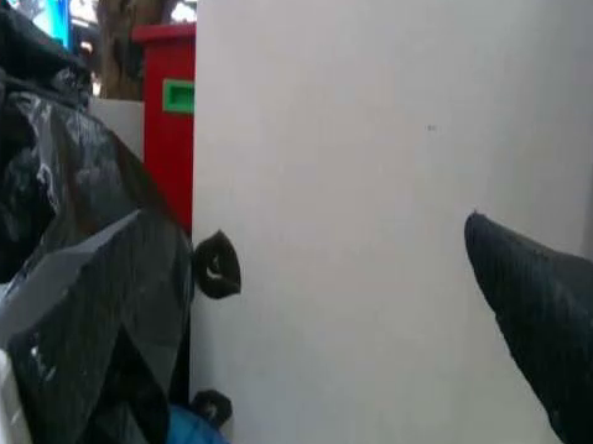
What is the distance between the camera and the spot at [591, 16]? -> About 0.384 m
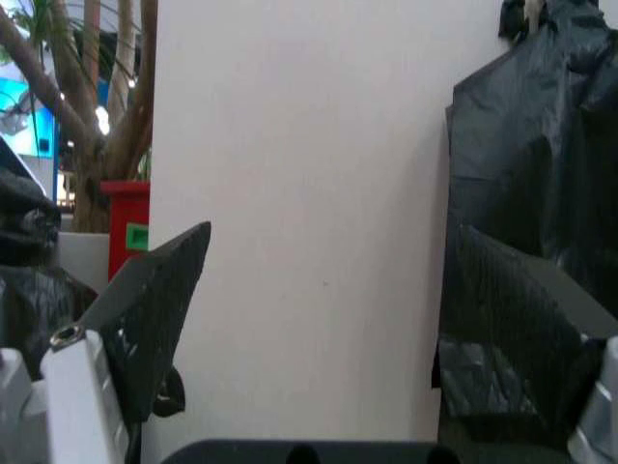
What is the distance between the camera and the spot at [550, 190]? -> About 0.372 m
